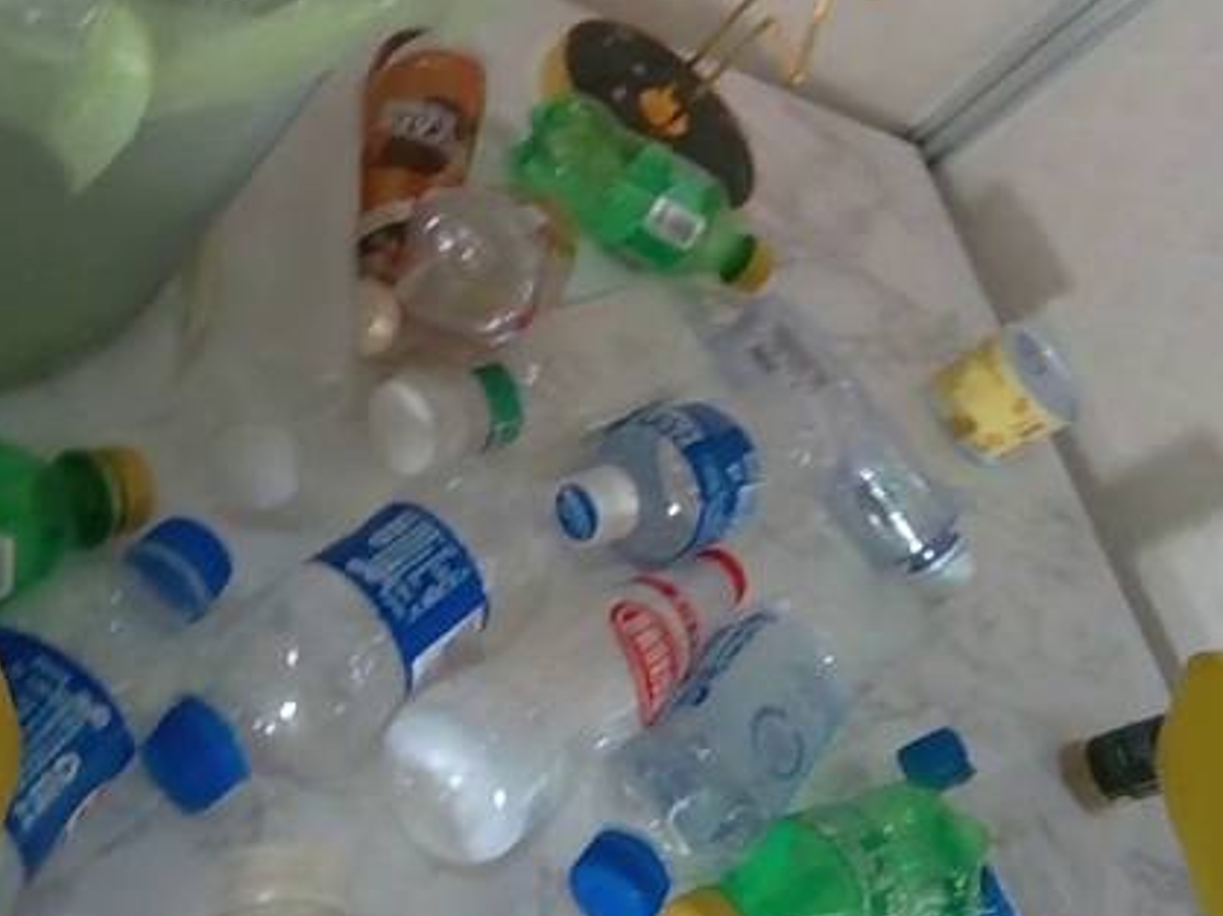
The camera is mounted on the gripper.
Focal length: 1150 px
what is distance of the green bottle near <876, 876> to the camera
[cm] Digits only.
41.9
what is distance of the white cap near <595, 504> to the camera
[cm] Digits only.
46.4
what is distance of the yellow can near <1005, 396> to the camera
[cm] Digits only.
71.9
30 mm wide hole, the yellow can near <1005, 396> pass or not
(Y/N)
N
